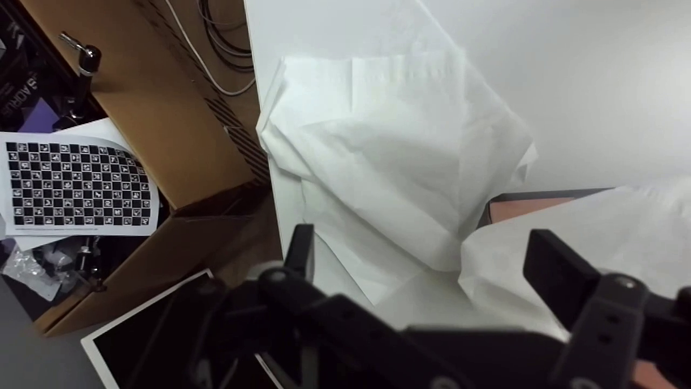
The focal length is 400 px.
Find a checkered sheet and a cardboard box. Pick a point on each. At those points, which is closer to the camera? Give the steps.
Checkered sheet: pixel (80, 183), depth ≈ 83.0 cm
Cardboard box: pixel (157, 92), depth ≈ 92.5 cm
Compare the depths: 83.0 < 92.5
Closer: checkered sheet
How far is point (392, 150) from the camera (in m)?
0.379
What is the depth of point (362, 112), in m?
0.382
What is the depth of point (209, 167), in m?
0.907
